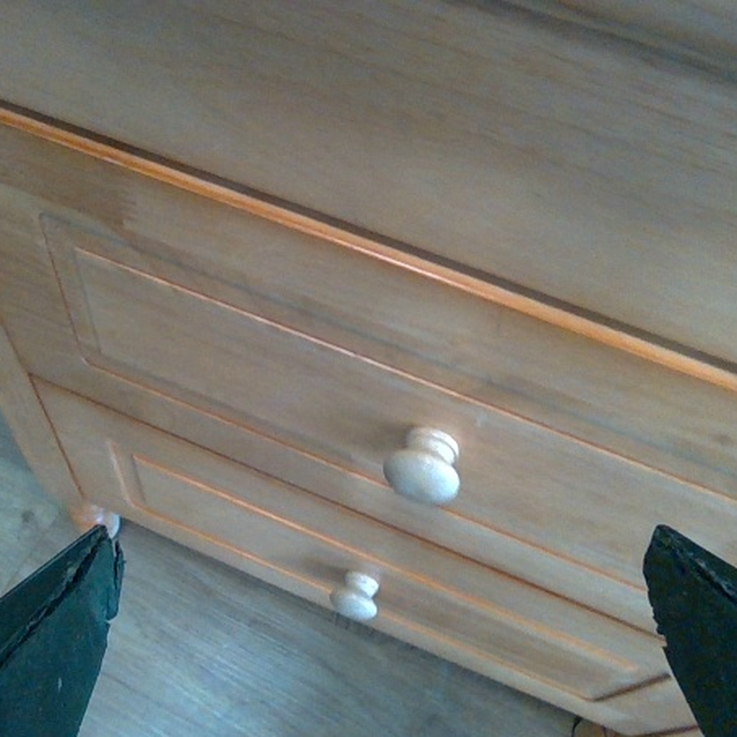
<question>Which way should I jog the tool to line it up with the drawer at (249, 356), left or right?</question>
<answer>Left.</answer>
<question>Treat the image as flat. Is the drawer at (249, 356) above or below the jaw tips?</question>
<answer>Above.</answer>
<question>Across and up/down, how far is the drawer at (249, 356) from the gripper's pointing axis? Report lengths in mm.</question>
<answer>Left: 31 millimeters, down: 28 millimeters.</answer>
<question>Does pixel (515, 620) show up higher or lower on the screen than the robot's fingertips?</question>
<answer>Lower.</answer>
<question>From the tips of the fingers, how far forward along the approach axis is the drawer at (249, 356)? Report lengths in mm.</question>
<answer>121 millimeters.</answer>
